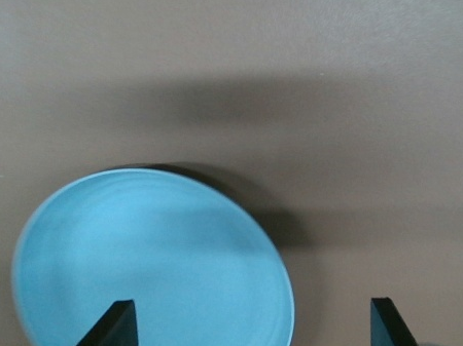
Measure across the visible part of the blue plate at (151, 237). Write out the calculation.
Actual size ~ 20.4 cm
Opposite edges: (12, 286), (290, 286)
Apparent size = 290 - 12 = 278 px
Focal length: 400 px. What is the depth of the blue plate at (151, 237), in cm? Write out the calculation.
Distance from the camera = focal length * actual size / apparent size = 400 * 20.4 / 278 = 29.4 cm
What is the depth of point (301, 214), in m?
0.28
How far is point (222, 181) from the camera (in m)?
0.28
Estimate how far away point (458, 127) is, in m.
0.25
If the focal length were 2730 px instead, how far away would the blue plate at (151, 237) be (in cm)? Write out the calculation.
Distance from the camera = focal length * actual size / apparent size = 2730 * 20.4 / 278 = 200.3 cm
